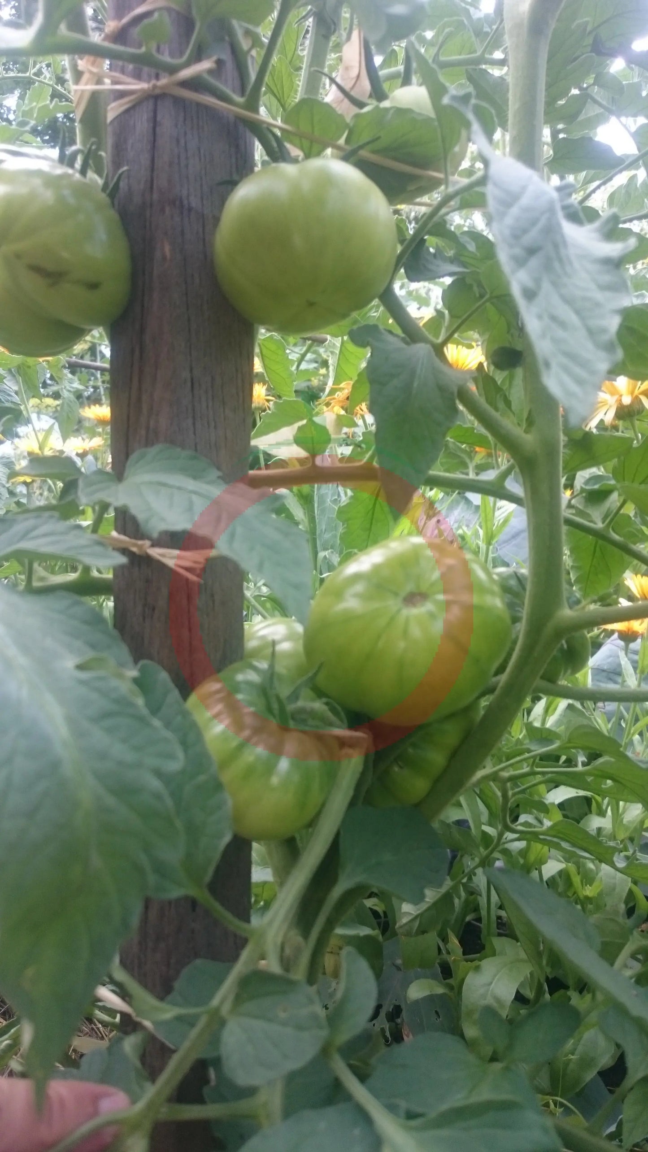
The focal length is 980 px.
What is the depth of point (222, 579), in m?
0.463
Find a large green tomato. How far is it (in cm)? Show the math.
Pixel: (406, 630)
Opposite edges: (307, 658), (505, 605)
Size in pixels = sqrt((505 - 307)^2 + (658 - 605)^2) = 205 px
True size ≈ 8.7 cm
Depth = focal length * true size / size in pixels = 980 * 8.7 / 205 = 41.6 cm
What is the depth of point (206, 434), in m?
0.453
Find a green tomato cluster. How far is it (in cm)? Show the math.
Pixel: (362, 680)
Opposite edges: (226, 788), (489, 574)
Size in pixels = sqrt((489 - 226)^2 + (788 - 574)^2) = 339 px
True size ≈ 14.5 cm
Depth = focal length * true size / size in pixels = 980 * 14.5 / 339 = 41.9 cm
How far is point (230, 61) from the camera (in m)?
0.457
